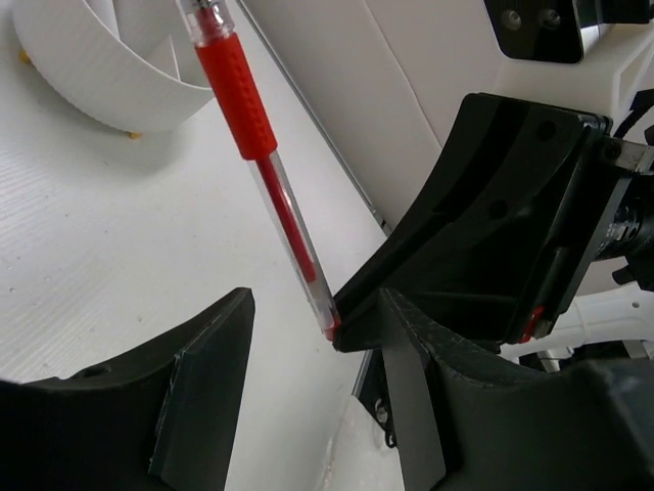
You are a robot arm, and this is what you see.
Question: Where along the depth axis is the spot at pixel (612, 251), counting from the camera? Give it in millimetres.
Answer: Looks like 202 mm.

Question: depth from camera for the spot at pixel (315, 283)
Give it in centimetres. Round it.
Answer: Maybe 14 cm.

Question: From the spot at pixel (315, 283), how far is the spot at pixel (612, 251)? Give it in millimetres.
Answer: They're about 163 mm apart.

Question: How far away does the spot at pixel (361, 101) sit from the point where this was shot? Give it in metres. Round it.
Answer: It's about 0.67 m away.

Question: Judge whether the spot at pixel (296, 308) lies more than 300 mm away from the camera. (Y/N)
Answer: Y.

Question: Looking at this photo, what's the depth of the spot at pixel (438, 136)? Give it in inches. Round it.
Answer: 26 in or so.

